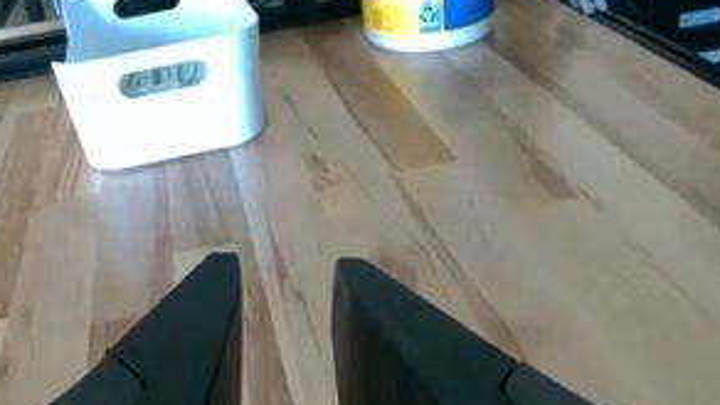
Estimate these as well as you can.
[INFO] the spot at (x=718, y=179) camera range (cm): 46
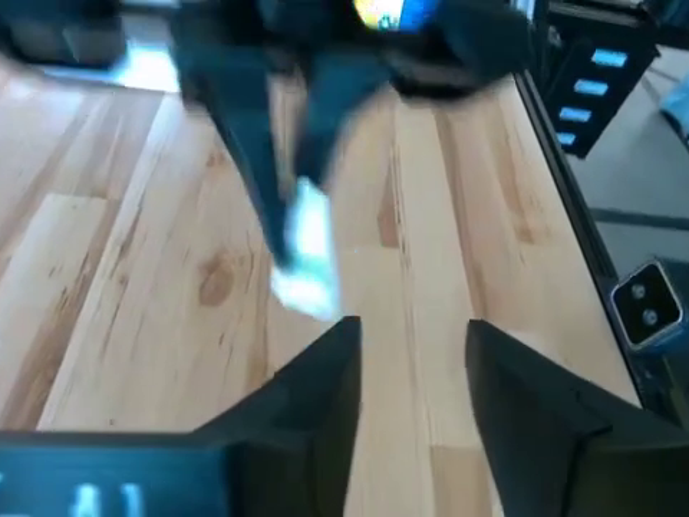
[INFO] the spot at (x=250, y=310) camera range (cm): 27
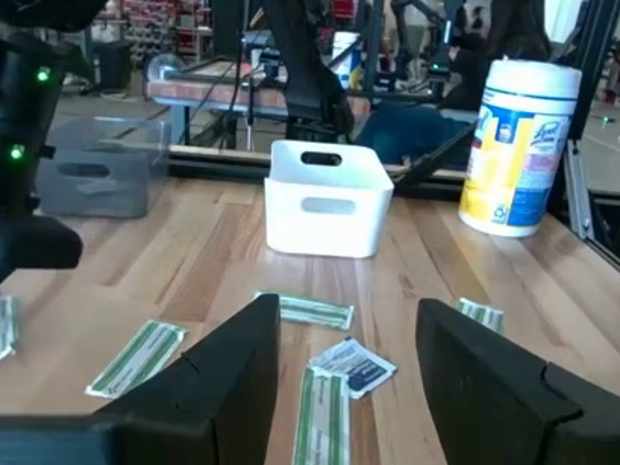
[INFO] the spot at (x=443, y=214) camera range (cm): 71
